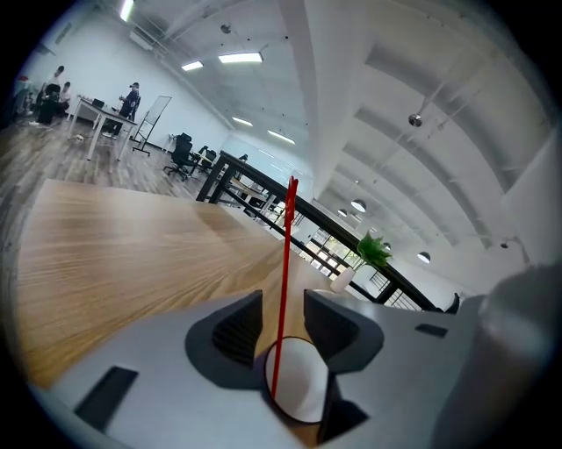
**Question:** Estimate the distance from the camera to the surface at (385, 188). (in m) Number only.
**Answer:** 3.85

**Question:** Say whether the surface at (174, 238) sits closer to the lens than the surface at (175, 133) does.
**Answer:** yep

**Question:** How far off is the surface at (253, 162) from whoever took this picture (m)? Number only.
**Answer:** 5.19

